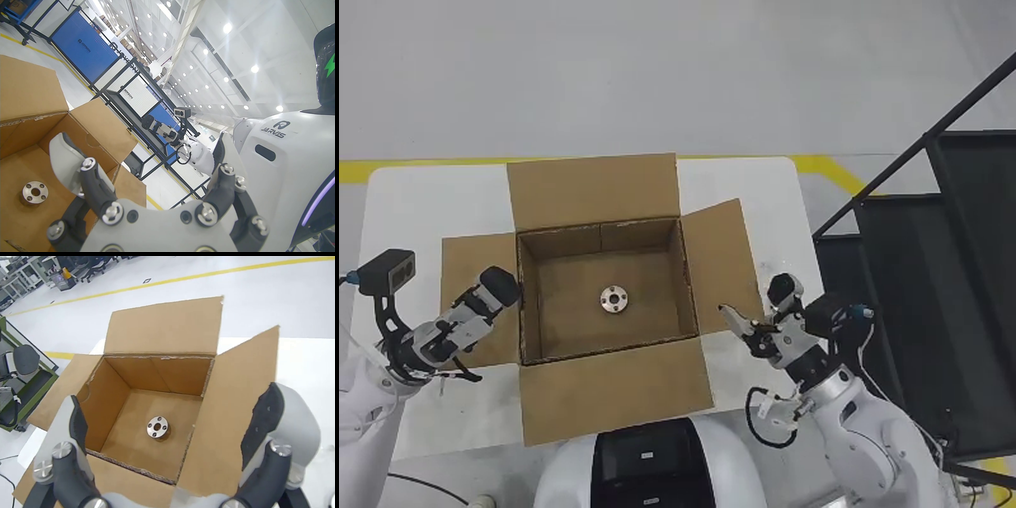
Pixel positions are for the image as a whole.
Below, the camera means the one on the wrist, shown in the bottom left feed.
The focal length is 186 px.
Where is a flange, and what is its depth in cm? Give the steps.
Location: (157, 426)
Endpoints: (149, 436), (166, 419)
Size in pixels = √((166 - 149)² + (436 - 419)²) = 24 px
True size ≈ 5.6 cm
Distance = focal length × true size / size in pixels = 186 × 5.6 / 24 = 43.4 cm
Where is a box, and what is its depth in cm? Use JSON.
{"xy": [147, 375], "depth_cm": 50.2}
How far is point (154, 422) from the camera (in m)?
0.469
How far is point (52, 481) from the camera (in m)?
0.077
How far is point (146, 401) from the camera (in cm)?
55.2
